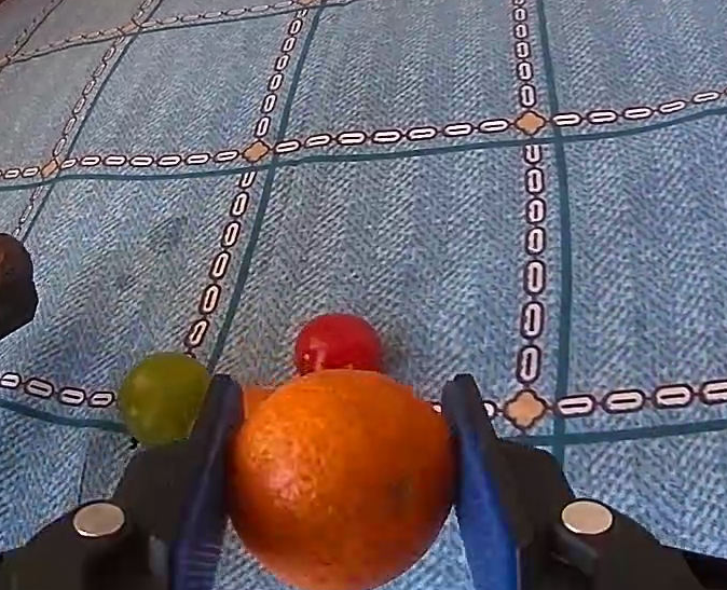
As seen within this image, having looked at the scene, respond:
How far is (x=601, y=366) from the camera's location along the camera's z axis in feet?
0.68

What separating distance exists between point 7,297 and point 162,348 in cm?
6.5

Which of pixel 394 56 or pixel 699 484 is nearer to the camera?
pixel 699 484

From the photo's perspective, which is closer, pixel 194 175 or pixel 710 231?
pixel 710 231

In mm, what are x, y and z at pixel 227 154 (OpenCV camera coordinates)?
(-66, -67, 312)

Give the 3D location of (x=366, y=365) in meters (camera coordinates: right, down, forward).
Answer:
(0.001, 0.023, 0.213)

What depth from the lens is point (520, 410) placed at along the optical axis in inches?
8.10

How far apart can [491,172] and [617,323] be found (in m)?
0.09

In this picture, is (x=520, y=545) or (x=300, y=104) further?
(x=300, y=104)

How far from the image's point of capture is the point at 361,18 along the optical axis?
13.60 inches

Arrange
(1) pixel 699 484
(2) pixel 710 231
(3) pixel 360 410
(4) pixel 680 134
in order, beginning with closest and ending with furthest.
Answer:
1. (3) pixel 360 410
2. (1) pixel 699 484
3. (2) pixel 710 231
4. (4) pixel 680 134

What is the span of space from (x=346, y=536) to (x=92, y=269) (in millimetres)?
234

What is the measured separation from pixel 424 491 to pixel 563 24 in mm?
277

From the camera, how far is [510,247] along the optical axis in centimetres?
23.9

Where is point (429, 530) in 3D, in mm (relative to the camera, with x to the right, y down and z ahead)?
(10, 37, 99)

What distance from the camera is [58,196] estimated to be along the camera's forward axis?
1.037ft

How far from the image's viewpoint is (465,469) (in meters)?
0.10

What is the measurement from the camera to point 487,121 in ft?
0.92

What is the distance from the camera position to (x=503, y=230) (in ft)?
0.81

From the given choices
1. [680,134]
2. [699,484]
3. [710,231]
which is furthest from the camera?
[680,134]

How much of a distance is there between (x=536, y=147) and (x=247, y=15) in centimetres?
21.5

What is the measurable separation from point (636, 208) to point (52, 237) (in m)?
0.27

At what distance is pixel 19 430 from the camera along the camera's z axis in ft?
0.80
